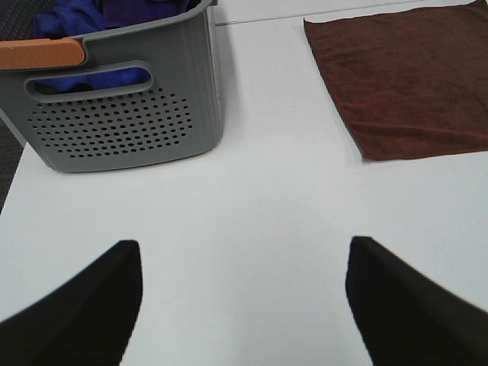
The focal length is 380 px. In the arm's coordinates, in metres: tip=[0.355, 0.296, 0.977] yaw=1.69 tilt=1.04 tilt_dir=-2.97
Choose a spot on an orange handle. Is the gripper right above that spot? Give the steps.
Orange handle: at (38, 54)
Going straight down, the gripper lands: below the image
Offset right in the image ≈ -0.178 m
Offset up in the image ≈ 0.225 m
Image right, in the arm's axes = (cos(yaw), sin(yaw)) = (cos(1.69), sin(1.69)) = (-0.119, 0.993)
Image up, in the arm's axes = (-sin(yaw), cos(yaw)) = (-0.993, -0.119)
Move = offset right × image right + offset up × image up = -0.178 × (-0.119, 0.993) + 0.225 × (-0.993, -0.119) = (-0.202, -0.204) m
New position = tip + move = (0.355, 0.296) + (-0.202, -0.204) = (0.153, 0.092) m
Length of the move = √((-0.202)² + (-0.204)²) = 0.287 m
Lined up (within 0.02 m)? 0.287 ≥ 0.02, so no
